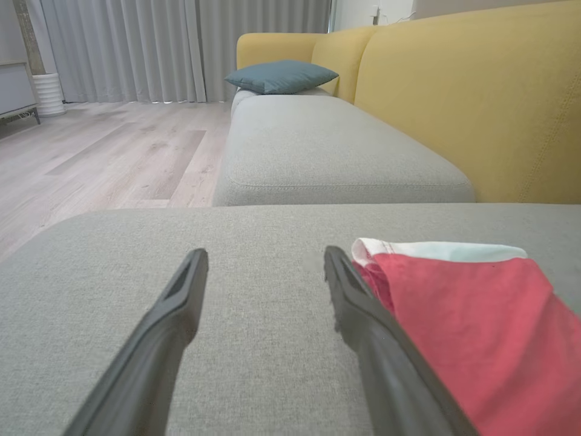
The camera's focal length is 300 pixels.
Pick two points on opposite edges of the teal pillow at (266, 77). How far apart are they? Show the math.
Real size ≈ 65.5 cm
Endpoints: (225, 79), (337, 74)
Size in the image = √((337 - 225)² + (79 - 74)²) = 112 px
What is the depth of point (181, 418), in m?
0.179
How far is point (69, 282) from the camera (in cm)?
28.8
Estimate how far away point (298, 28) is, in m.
3.168
